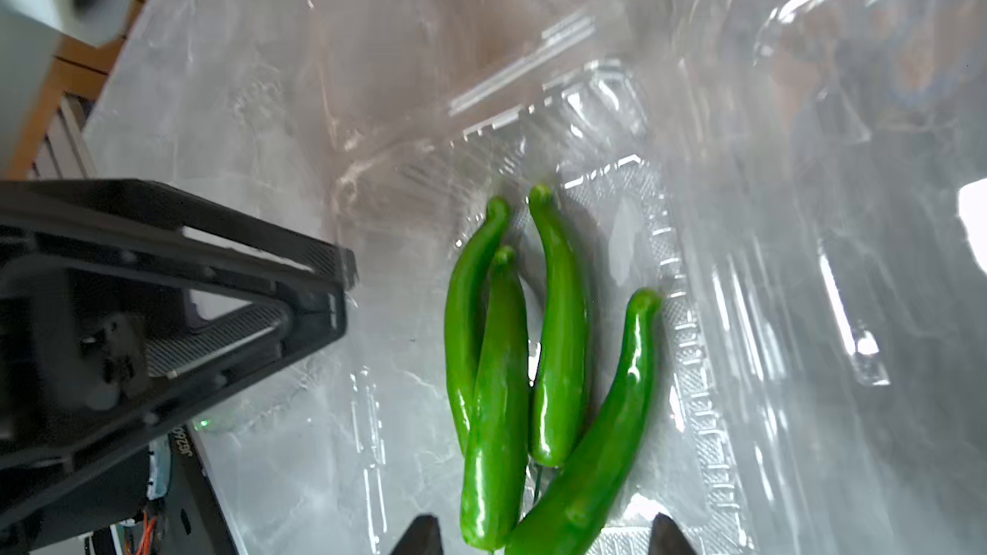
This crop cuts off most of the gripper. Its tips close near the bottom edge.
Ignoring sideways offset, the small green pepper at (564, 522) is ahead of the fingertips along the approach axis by 5 cm.
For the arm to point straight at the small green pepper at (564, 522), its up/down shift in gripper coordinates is 6 cm down.
